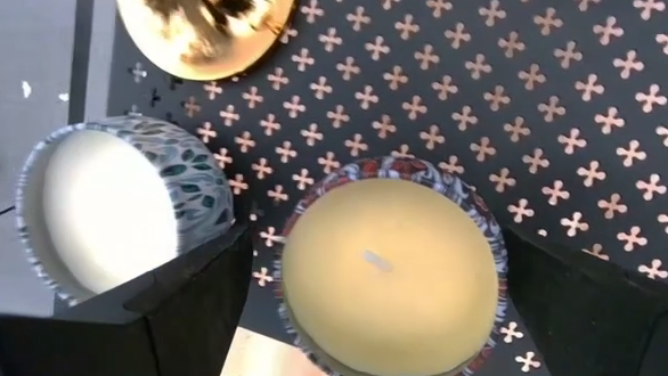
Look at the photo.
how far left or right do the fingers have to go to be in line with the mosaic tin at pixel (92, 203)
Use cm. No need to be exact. 9 cm to the left, approximately.
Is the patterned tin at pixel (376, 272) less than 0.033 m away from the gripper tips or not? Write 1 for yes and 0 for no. 1
